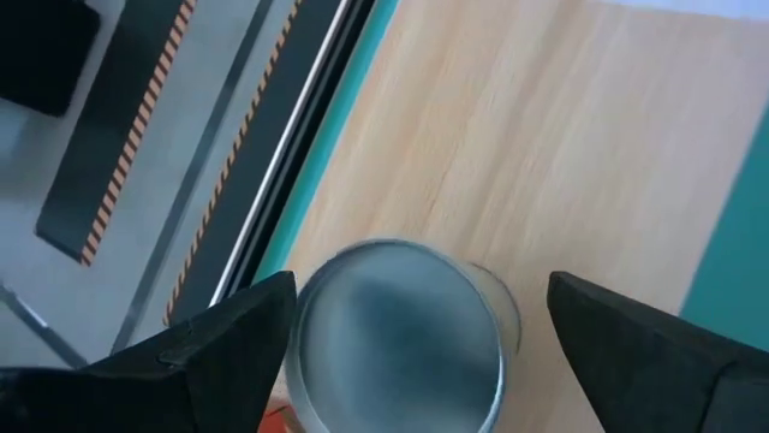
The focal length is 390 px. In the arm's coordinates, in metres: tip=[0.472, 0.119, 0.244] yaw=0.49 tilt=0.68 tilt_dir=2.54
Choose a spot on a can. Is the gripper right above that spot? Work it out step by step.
Can: at (399, 336)
Where the gripper would land: (427, 289)
Gap right in the picture ~ -0.009 m
Gap up in the picture ~ -0.013 m
Picture right, in the arm's axes = (cos(yaw), sin(yaw)) = (cos(0.49), sin(0.49)) = (0.882, 0.471)
Picture up, in the arm's axes = (-sin(yaw), cos(yaw)) = (-0.471, 0.882)
Move = gap right * picture right + gap up * picture up = -0.009 * (0.882, 0.471) + (-0.013) * (-0.471, 0.882) = (-0.002, -0.016) m
Target = tip + move = (0.472, 0.119) + (-0.002, -0.016) = (0.470, 0.103) m
Distance to move = sqrt((-0.002)**2 + (-0.016)**2) = 0.016 m
Lined up (within 0.02 m)? 0.016 < 0.02, so yes
